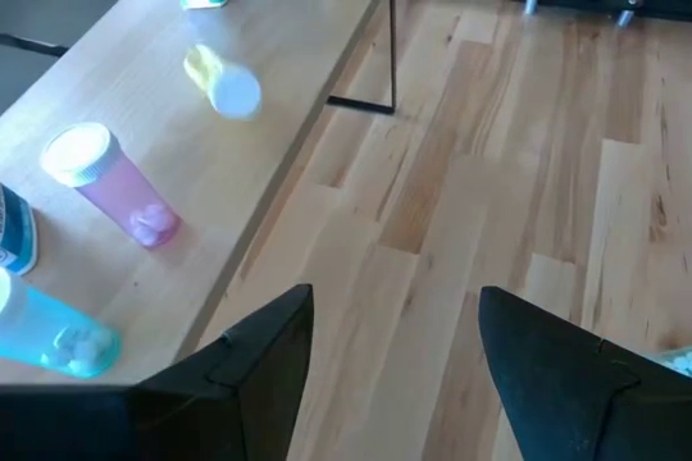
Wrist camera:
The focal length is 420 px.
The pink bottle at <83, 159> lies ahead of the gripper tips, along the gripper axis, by 0.059 m.
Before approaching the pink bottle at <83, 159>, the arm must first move 0.118 m left and 0.029 m up.
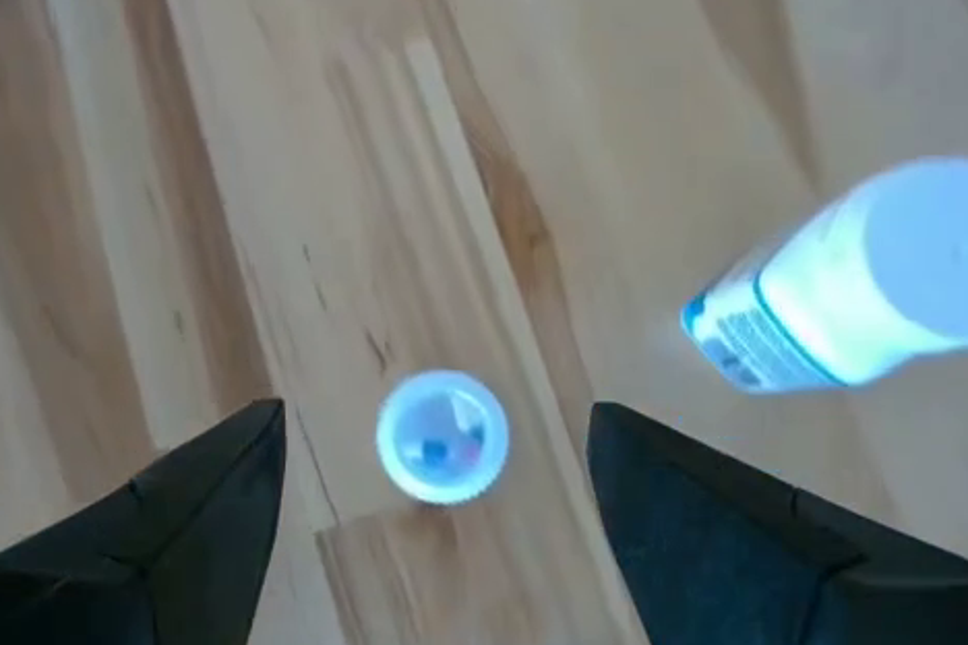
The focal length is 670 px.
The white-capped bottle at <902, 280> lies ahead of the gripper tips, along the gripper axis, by 0.034 m.
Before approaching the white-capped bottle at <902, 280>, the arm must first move 0.095 m right and 0.016 m up.
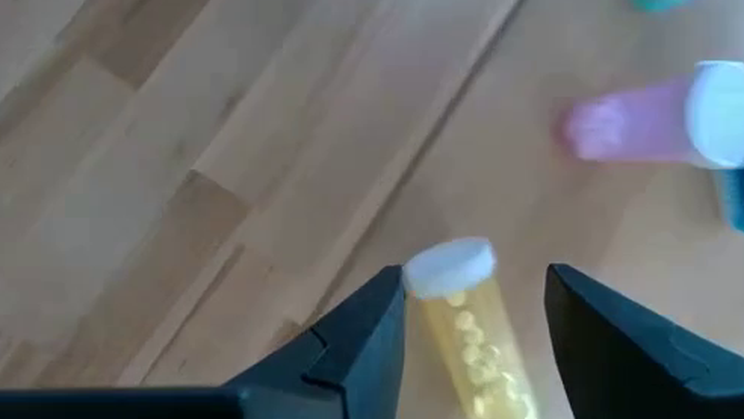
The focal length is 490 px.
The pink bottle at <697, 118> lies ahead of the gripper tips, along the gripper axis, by 0.021 m.
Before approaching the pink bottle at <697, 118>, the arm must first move 0.052 m right and 0.033 m up.
